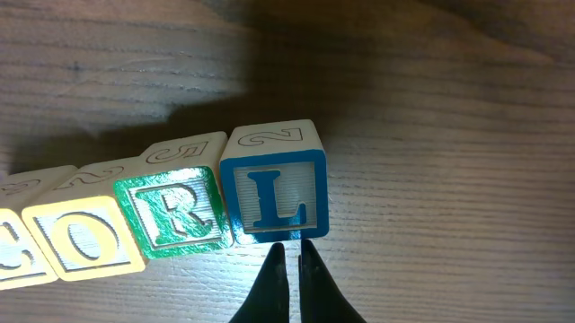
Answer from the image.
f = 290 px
<question>If a vertical line is drawn on the image halfway between the wooden letter block at (168, 197) and the blue-framed white wooden cube at (274, 162), is the wooden letter block at (168, 197) to its left or right?</question>
<answer>left</answer>
<question>Does a tool sliding straight from the wooden letter block at (168, 197) to the blue-framed white wooden cube at (274, 162) move toward the image's right edge?</question>
<answer>yes</answer>
